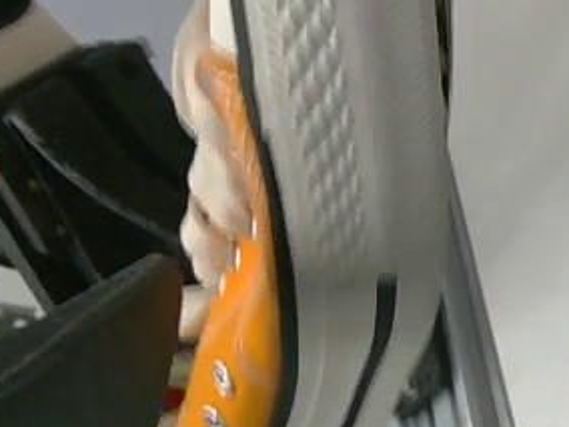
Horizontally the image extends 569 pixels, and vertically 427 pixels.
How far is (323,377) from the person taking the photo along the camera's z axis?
165 millimetres

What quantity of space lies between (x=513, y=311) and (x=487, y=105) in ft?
0.543

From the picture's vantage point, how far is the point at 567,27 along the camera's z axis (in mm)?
483

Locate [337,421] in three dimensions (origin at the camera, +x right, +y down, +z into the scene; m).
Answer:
(0.012, 0.047, 0.179)

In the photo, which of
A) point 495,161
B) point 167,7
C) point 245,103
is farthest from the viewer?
point 167,7

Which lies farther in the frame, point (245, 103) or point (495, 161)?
point (495, 161)

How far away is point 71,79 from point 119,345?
0.167 m

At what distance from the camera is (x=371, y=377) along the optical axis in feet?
0.538

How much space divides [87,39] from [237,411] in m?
0.679

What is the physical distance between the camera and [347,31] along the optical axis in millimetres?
115

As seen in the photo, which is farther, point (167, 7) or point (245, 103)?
point (167, 7)

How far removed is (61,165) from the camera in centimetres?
25.3

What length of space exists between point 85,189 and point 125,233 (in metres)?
0.026

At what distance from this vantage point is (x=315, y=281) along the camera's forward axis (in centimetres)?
14.1

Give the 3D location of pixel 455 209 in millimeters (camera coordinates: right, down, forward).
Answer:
(129, -3, 583)

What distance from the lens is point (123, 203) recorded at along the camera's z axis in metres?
0.256

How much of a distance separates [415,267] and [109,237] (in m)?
0.158

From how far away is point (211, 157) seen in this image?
0.546 ft

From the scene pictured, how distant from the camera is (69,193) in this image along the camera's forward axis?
265 mm

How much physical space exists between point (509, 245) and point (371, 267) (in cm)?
38.5

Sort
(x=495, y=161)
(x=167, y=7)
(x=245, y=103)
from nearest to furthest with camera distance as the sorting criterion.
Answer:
(x=245, y=103), (x=495, y=161), (x=167, y=7)

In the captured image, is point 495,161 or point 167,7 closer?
point 495,161

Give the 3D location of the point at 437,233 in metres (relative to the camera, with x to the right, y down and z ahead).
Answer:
(0.027, 0.003, 0.134)
